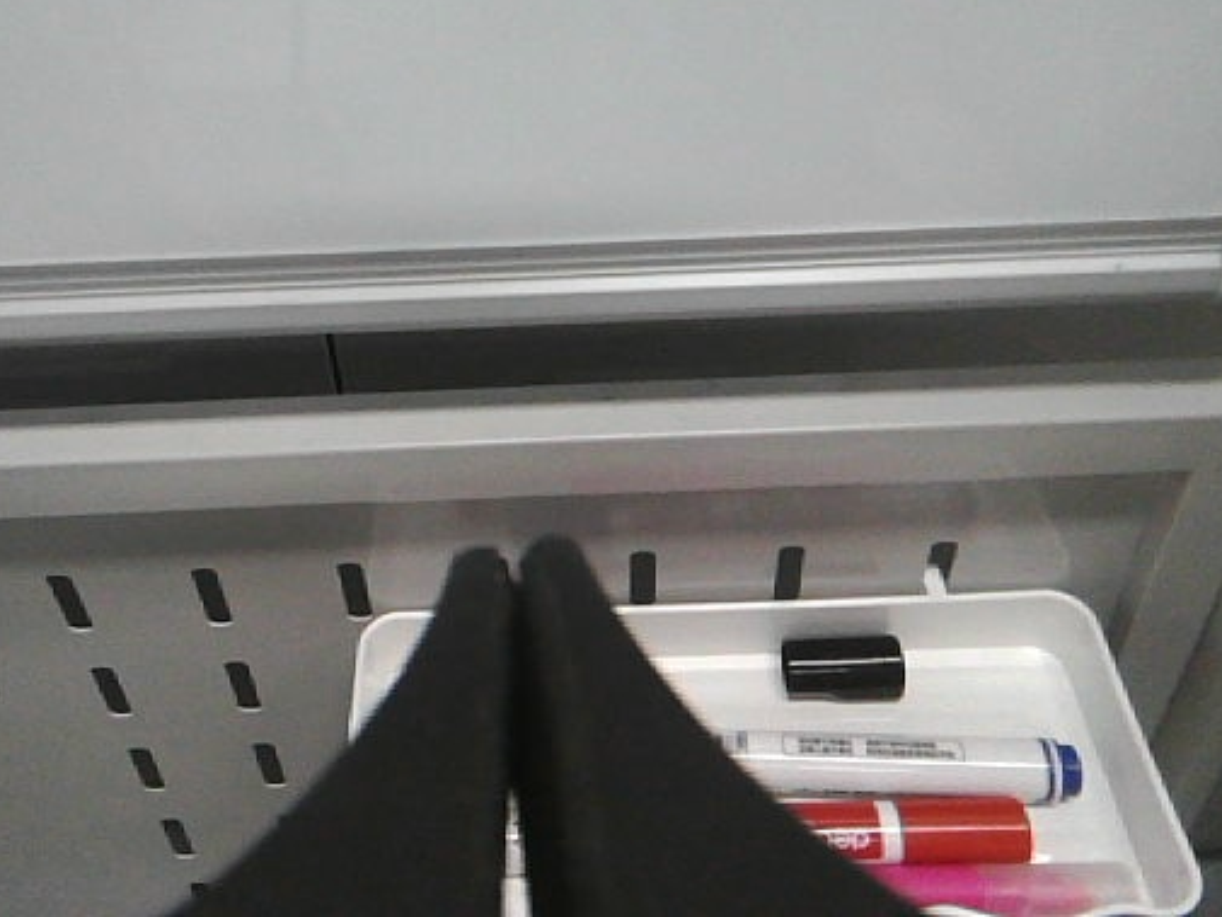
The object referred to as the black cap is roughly thirty-one millimetres long.
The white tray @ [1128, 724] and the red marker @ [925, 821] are fifty-six millimetres apart.
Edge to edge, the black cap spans eighteen millimetres.
